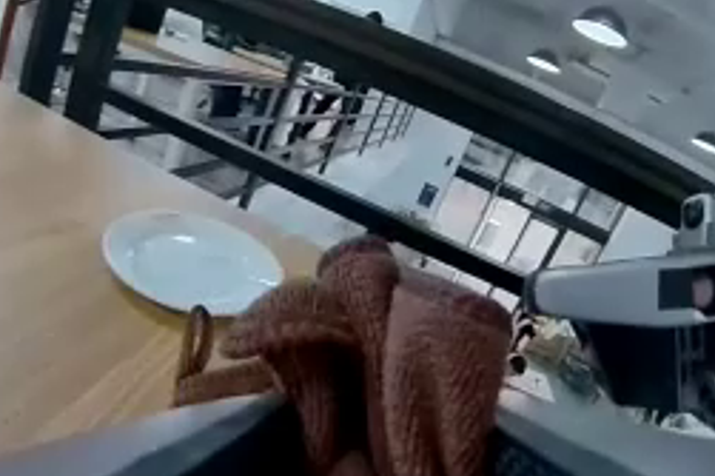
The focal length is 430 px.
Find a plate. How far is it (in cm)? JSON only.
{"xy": [180, 260], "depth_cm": 34.1}
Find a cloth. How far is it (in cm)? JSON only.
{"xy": [391, 360], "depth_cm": 9.4}
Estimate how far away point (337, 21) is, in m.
0.53
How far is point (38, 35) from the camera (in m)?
0.66
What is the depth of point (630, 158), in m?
0.48
